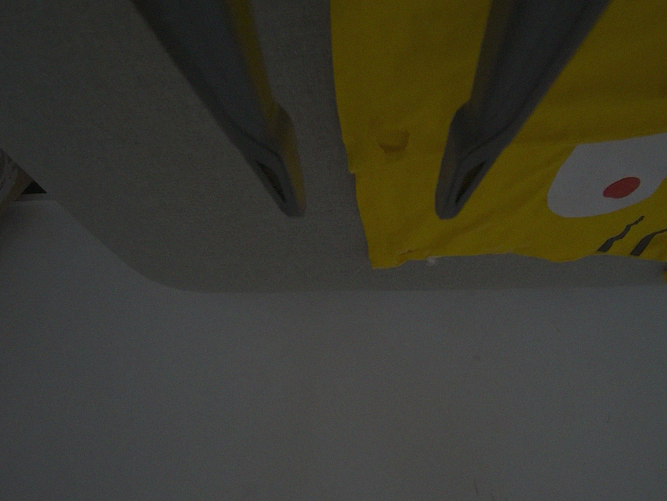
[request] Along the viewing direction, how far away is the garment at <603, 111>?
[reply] Approx. 7.1 in
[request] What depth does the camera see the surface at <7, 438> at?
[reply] Approx. 18.7 in
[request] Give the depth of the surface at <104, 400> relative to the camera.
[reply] Approx. 19.5 in
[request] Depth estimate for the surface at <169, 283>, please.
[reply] Approx. 18.3 in
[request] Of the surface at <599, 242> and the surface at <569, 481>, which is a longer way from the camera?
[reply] The surface at <569, 481>
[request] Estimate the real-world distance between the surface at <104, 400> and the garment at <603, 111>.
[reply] Approx. 24.9 in
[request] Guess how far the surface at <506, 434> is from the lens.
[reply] Approx. 15.8 in
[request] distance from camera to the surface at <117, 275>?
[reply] Approx. 24.5 in
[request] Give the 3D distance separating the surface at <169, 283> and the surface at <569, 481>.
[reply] Approx. 21.4 in
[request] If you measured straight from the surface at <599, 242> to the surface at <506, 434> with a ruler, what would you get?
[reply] Approx. 10.5 in
